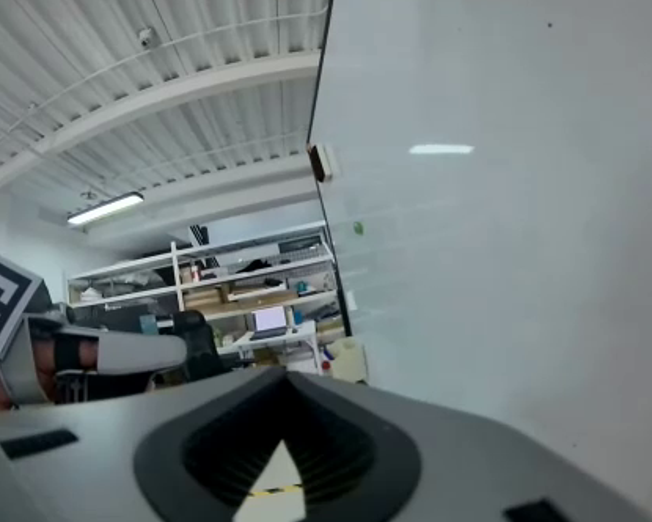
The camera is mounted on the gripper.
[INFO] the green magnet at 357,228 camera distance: 0.569 meters.
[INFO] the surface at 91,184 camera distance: 2.115 meters.
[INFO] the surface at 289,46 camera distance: 1.474 meters.
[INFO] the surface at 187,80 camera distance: 1.379 meters.
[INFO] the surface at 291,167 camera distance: 3.173 meters.
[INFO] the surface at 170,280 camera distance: 3.992 meters.
